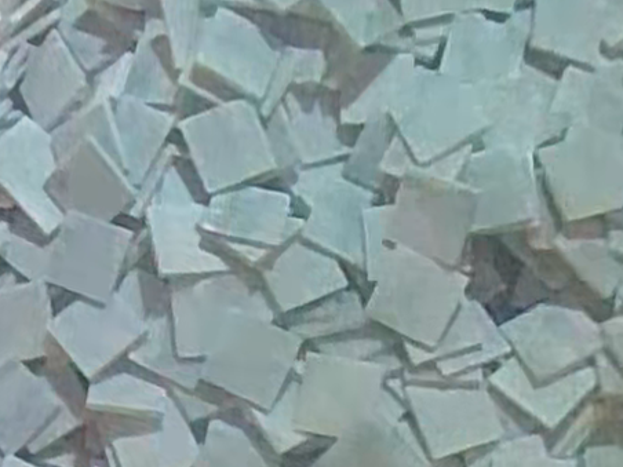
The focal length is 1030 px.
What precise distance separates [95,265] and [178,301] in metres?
0.057

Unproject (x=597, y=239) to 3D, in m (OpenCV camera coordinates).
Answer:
(0.168, 0.004, 0.629)

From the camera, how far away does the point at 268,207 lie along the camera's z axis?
639 mm

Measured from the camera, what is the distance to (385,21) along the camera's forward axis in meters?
0.628

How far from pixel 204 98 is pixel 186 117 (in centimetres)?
1.6

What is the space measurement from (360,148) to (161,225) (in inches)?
5.17

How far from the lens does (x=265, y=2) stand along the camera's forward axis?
0.601 m

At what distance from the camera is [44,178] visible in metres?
0.631

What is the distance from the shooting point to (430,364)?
0.636 m

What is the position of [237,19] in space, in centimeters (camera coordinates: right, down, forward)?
(-4.4, -12.3, 60.7)

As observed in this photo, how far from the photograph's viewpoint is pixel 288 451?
623 mm

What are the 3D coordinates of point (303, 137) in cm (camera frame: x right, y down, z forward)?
(-0.5, -5.9, 64.3)

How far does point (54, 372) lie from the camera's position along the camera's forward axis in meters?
0.627

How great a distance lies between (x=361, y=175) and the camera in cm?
64.5

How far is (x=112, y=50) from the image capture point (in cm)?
64.3

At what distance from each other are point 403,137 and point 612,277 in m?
0.149

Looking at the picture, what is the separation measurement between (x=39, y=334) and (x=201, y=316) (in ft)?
0.335

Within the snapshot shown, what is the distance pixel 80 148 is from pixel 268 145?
114 mm
